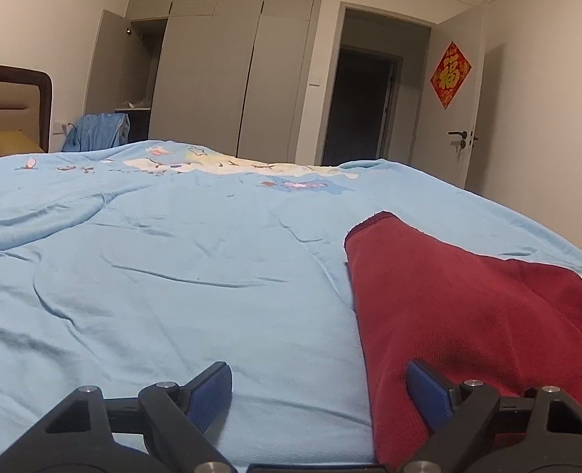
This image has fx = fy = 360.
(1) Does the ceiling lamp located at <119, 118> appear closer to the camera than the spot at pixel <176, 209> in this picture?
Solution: This photo doesn't show any ceiling lamp.
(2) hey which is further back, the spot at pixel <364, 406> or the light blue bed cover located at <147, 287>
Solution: The light blue bed cover located at <147, 287>.
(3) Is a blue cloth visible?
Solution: Yes.
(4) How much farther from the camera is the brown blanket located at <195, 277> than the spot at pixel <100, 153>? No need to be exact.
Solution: I can't spot any brown blanket.
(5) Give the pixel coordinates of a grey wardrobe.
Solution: <228, 63>
